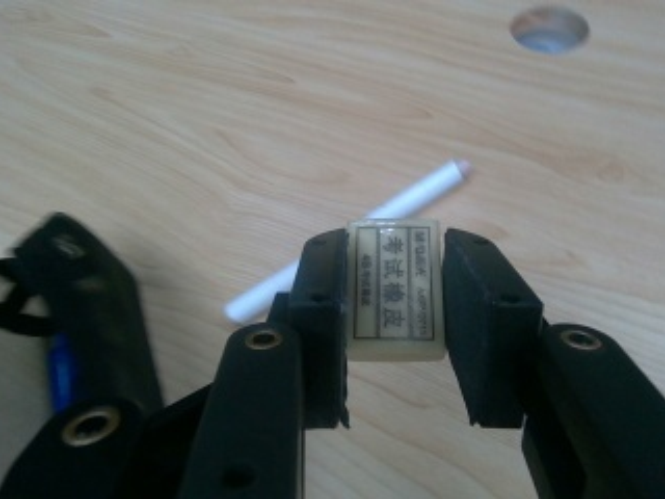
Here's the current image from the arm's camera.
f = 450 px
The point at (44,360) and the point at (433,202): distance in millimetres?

Approximately 213mm

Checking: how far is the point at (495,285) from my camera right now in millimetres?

Approximately 77mm

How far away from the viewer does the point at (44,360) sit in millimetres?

Approximately 230mm

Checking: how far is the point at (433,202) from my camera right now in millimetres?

Approximately 240mm

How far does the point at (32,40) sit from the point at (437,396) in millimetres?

Approximately 424mm

